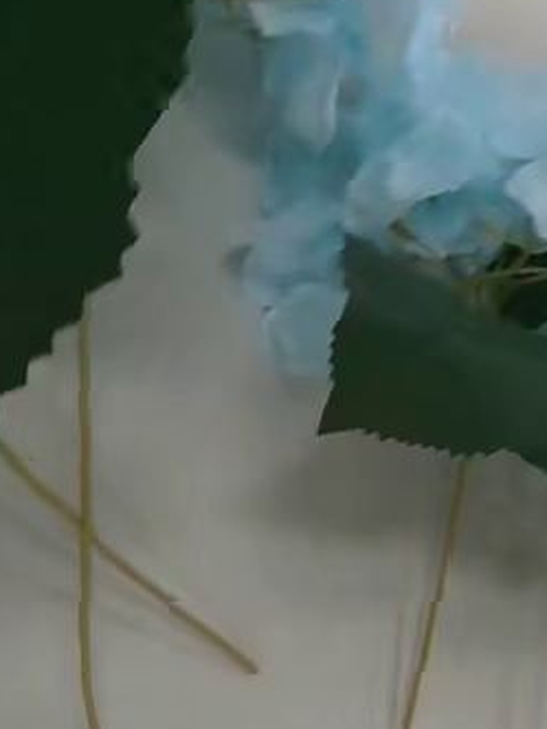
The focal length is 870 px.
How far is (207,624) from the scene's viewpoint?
0.288 m

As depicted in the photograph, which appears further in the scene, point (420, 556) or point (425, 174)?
point (420, 556)

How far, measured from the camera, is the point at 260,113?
0.298 metres

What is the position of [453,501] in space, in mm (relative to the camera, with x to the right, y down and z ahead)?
(74, 57, 351)

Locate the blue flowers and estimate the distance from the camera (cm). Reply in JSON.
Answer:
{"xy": [407, 130], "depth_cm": 26.0}

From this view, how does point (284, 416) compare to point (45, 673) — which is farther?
point (284, 416)

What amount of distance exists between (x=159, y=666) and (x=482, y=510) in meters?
0.156

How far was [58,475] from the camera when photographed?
25.9 centimetres

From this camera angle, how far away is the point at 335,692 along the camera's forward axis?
319mm

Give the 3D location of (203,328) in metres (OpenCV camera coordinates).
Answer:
(-0.023, -0.011, 0.286)

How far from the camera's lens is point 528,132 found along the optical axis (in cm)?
28.7

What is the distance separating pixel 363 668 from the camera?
32.6cm

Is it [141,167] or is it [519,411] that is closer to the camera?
[519,411]

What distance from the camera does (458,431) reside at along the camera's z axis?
23.4cm

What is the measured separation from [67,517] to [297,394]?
0.304ft

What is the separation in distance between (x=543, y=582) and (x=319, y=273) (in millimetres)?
198

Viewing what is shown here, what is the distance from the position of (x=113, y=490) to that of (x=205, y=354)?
54 mm

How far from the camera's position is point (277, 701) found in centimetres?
30.4
